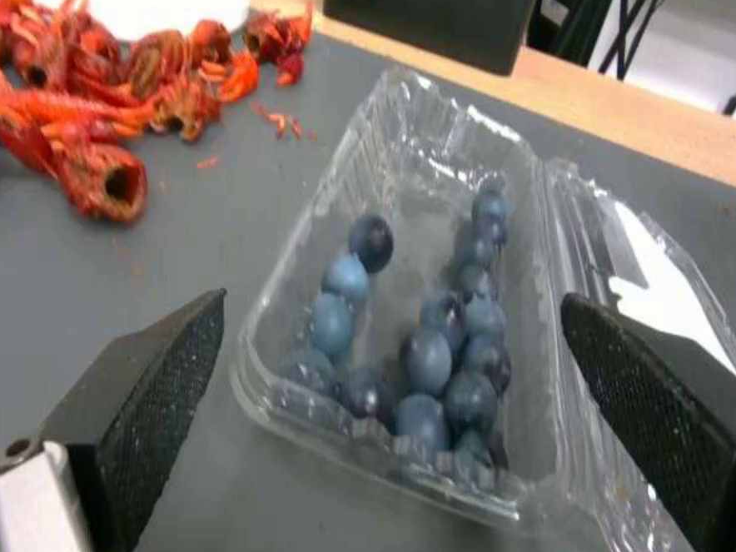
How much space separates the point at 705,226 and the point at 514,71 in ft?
0.799

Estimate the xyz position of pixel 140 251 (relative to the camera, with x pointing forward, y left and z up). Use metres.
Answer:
(0.177, 0.101, 0.008)

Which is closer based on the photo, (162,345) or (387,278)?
(162,345)

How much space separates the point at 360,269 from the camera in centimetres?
15.4

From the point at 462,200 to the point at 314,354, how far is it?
6.10 inches

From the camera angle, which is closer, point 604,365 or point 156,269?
point 604,365

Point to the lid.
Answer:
(656, 290)

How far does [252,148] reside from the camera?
25.1 centimetres

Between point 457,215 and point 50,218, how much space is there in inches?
8.17

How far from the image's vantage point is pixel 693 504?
7.6 cm

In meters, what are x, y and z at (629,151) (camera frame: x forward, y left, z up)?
(0.369, -0.235, 0.084)

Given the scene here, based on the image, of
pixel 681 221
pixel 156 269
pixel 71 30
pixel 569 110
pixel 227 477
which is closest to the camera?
pixel 227 477

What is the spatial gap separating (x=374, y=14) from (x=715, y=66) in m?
2.602

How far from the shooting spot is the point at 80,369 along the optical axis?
13.6 cm

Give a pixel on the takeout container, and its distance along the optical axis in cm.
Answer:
[407,347], 14.3 cm

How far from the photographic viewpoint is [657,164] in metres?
0.360

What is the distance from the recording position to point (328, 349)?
0.455ft

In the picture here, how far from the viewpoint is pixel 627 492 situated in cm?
14.5

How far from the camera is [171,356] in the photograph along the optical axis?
88 millimetres
